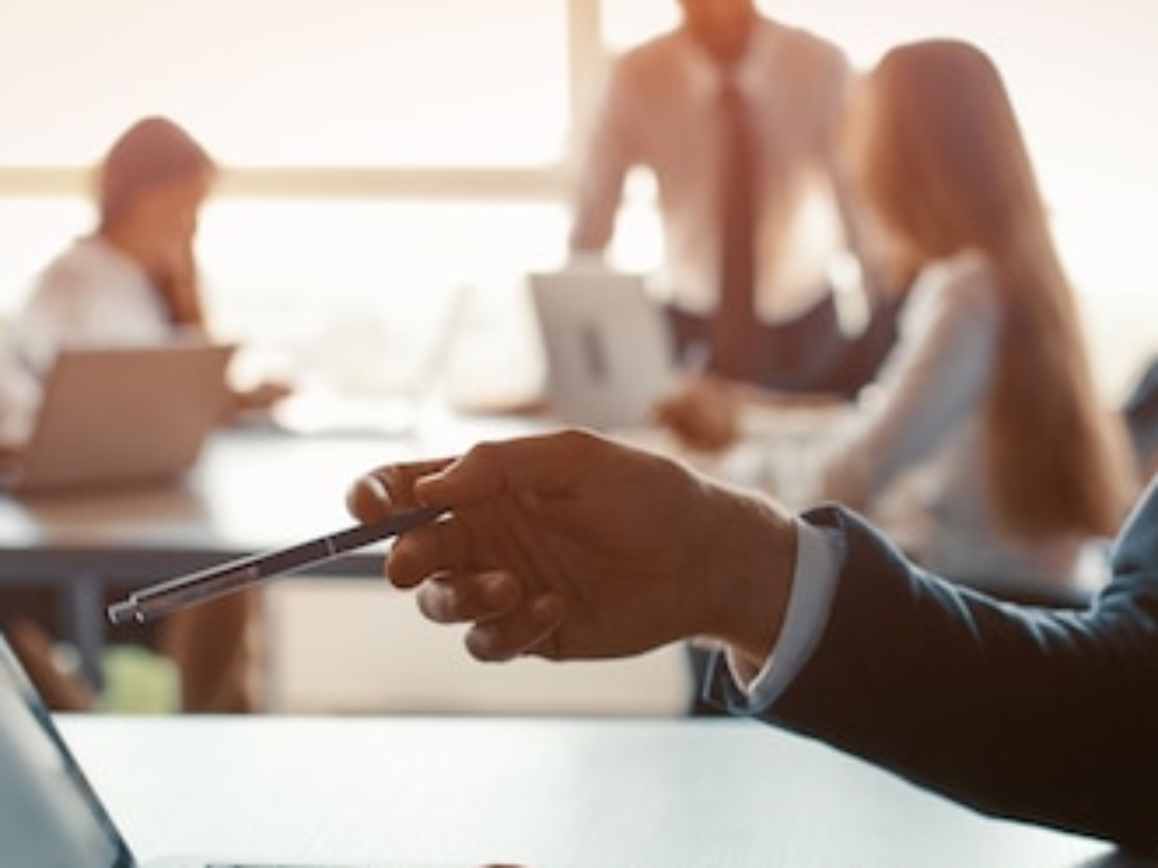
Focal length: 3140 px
### What's the depth to the open laptop at <124, 418>?
A) 1173 cm B) 588 cm C) 295 cm
C

